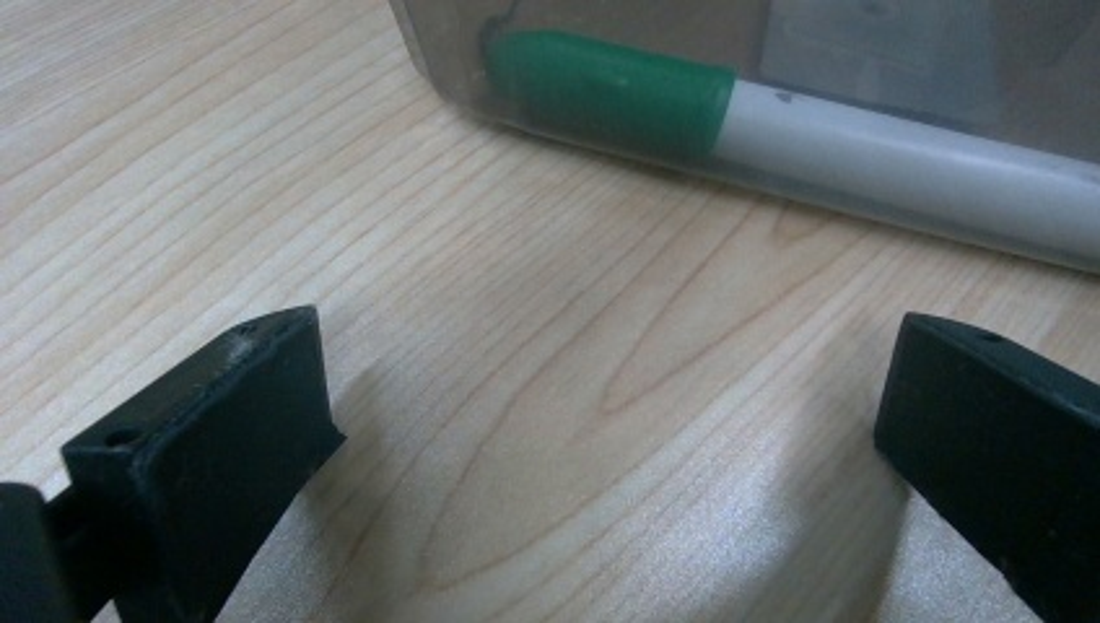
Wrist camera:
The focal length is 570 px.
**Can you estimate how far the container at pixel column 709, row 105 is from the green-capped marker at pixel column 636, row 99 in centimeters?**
1.3

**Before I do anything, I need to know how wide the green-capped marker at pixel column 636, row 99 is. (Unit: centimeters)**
1.9

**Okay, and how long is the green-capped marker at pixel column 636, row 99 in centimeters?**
4.6

